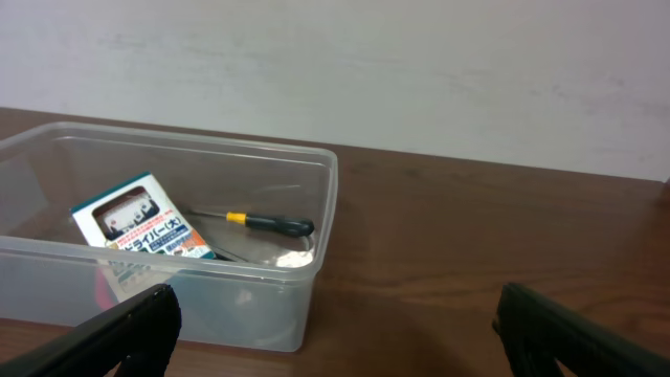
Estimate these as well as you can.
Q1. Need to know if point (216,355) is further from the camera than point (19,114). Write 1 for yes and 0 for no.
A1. 0

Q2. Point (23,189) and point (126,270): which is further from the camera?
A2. point (23,189)

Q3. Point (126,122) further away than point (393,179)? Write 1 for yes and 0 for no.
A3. 1

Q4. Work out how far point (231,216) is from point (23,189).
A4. 19.4 cm

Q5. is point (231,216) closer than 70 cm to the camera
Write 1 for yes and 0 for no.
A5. 1

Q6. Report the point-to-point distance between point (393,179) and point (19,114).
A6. 68.9 cm

